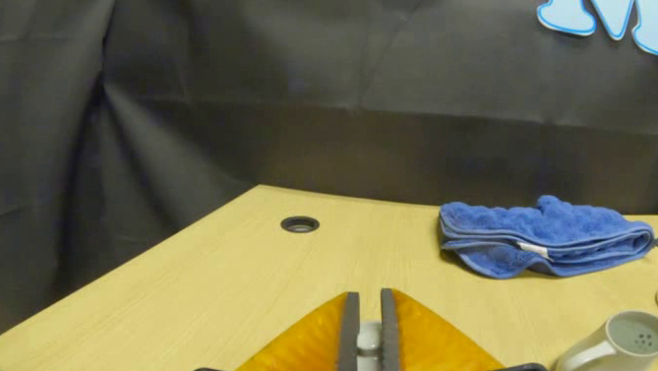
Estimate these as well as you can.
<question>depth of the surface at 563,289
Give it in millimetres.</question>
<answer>279 mm</answer>
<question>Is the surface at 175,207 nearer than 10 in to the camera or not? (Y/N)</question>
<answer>N</answer>
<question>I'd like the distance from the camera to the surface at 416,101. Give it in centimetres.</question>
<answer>48.7 cm</answer>
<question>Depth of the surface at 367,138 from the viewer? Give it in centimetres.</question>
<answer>53.5 cm</answer>
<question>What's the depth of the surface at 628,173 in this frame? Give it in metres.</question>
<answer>0.411 m</answer>
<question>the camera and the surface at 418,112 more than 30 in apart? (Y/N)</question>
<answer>N</answer>
